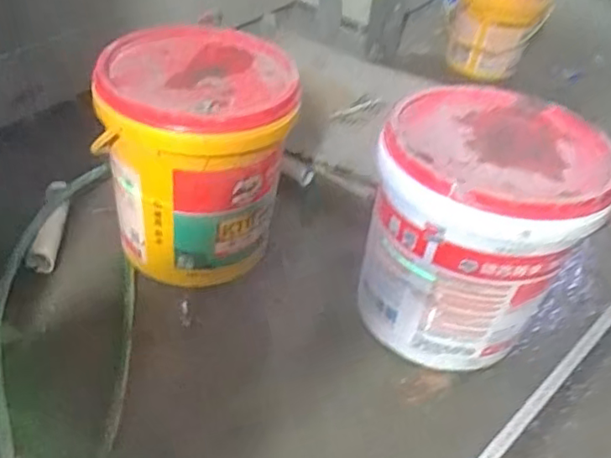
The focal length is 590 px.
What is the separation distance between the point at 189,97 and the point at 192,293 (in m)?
0.338

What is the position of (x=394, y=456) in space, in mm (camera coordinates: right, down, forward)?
(128, 329, 844)

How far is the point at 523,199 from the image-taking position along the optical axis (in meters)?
0.753

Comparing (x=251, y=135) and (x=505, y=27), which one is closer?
(x=251, y=135)

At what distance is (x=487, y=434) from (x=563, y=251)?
0.948 feet

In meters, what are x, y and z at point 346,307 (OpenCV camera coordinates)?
(0.070, 0.138, 1.030)

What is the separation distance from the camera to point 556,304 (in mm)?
1094

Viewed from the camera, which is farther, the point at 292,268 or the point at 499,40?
the point at 499,40

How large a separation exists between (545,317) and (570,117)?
34.7 centimetres

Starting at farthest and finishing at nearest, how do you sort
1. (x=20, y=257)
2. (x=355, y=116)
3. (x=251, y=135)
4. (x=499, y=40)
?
(x=499, y=40) → (x=355, y=116) → (x=20, y=257) → (x=251, y=135)

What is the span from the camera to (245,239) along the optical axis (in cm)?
100.3

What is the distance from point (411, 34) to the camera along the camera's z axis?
7.216 ft

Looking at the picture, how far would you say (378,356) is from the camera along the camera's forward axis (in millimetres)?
977

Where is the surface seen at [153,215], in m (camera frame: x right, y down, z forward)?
(-0.247, -0.021, 0.935)

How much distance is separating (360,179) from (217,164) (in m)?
0.476

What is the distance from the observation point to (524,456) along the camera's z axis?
2.826ft

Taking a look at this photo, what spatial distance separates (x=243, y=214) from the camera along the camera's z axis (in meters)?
0.939

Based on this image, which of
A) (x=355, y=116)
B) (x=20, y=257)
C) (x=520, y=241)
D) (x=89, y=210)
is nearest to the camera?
(x=520, y=241)

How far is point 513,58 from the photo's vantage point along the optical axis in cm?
176.1

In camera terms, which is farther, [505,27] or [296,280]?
[505,27]

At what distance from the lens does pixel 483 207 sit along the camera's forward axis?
749 millimetres

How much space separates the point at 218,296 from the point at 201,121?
335mm

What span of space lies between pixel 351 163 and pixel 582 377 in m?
0.651
